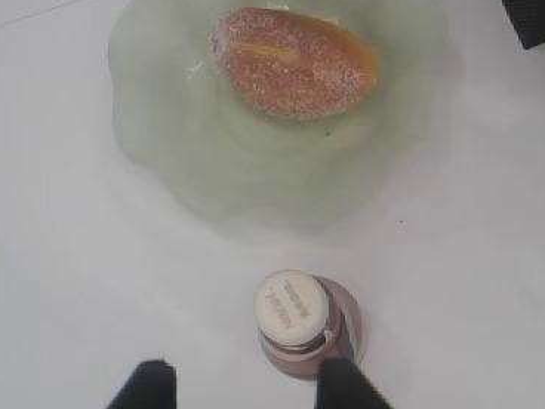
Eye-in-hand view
Checking: how far is the spot at pixel x=508, y=230 from my camera right now? No need to be exact. Answer: From the viewpoint of this photo, the spot at pixel x=508, y=230 is 470 millimeters away.
I need the actual distance from the spot at pixel x=370, y=271 to the spot at pixel x=498, y=311, not the on-screen one. No need to be exact. Answer: Straight-line distance, the spot at pixel x=370, y=271 to the spot at pixel x=498, y=311: 80 millimeters.
what's the real distance the spot at pixel x=508, y=230 to the spot at pixel x=225, y=300
No need to be exact. Answer: A straight line from the spot at pixel x=508, y=230 to the spot at pixel x=225, y=300 would be 186 millimeters long.
Tell me how far into the scene the spot at pixel x=225, y=119 sits, measured from the camera. No need to be exact. Answer: The scene depth at the spot at pixel x=225, y=119 is 518 millimeters.
What depth would a depth sensor at the camera report for the spot at pixel x=532, y=27? No need to be exact. Answer: The distance from the camera to the spot at pixel x=532, y=27 is 477 millimeters.
